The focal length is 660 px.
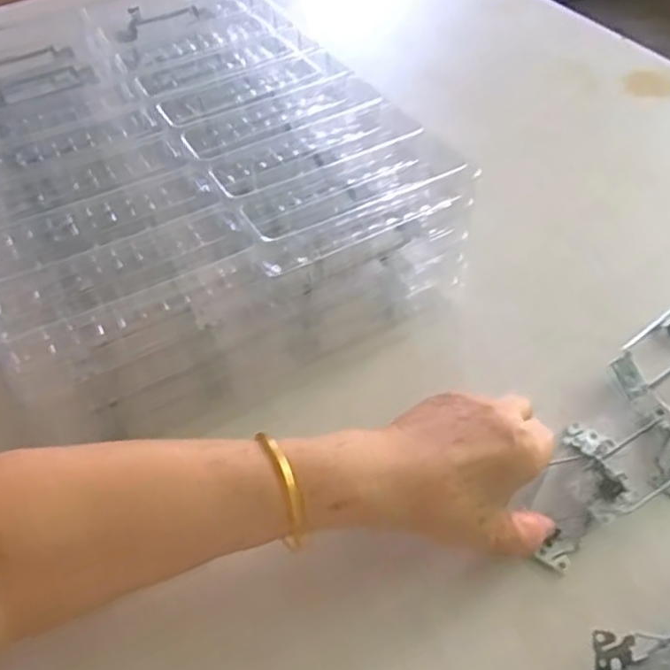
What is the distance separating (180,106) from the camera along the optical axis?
0.56 metres

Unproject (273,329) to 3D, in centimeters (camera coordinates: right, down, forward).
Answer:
(-4.3, -0.4, 45.2)

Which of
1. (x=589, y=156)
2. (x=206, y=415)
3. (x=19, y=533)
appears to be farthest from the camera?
(x=589, y=156)

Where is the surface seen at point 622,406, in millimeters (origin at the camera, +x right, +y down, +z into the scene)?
(206, 50, 503)

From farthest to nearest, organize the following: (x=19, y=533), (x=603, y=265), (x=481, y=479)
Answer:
1. (x=603, y=265)
2. (x=481, y=479)
3. (x=19, y=533)

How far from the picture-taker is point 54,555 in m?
0.34

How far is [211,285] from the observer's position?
0.41m

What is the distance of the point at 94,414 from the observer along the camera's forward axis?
433mm

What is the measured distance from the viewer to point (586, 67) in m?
0.78

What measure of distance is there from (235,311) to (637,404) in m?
0.30

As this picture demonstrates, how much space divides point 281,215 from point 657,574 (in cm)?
32.7

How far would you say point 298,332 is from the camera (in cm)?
47.8

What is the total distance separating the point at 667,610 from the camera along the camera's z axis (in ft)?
1.38

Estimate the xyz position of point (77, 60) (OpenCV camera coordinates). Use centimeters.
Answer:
(-24.9, -26.5, 59.7)

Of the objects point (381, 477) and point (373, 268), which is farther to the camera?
point (373, 268)

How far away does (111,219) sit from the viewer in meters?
0.47

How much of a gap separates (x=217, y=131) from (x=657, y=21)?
2276 mm

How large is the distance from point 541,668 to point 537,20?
0.75 metres

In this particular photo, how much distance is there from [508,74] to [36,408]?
65.1cm

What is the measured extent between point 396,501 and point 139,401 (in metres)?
0.19

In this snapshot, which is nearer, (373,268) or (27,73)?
(373,268)

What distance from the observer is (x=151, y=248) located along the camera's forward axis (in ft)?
1.44

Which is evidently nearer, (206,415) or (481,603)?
(481,603)
